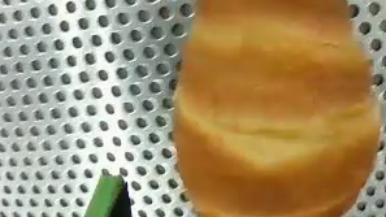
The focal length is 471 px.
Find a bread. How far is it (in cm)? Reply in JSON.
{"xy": [275, 120], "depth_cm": 13.0}
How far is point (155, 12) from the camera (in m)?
0.17
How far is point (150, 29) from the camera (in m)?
0.17
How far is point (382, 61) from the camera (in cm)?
17.9
